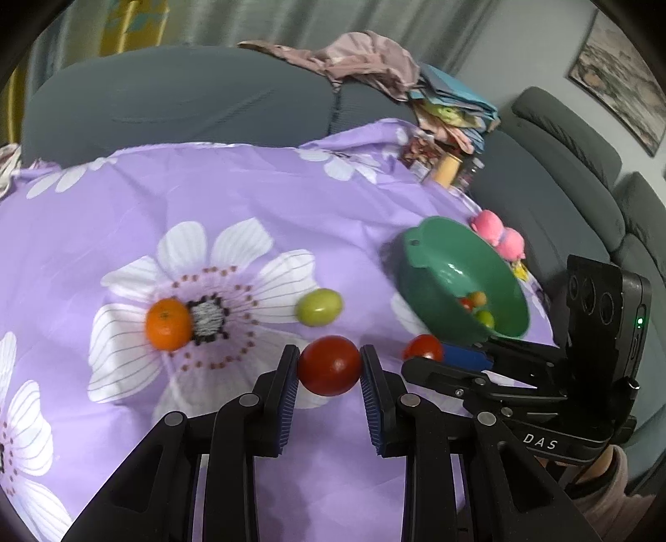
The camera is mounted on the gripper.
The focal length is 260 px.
Q: Measured from the camera, what are the coordinates of the pink toy along x right, y down, z forward? Please use mm.
A: (447, -138, 568)
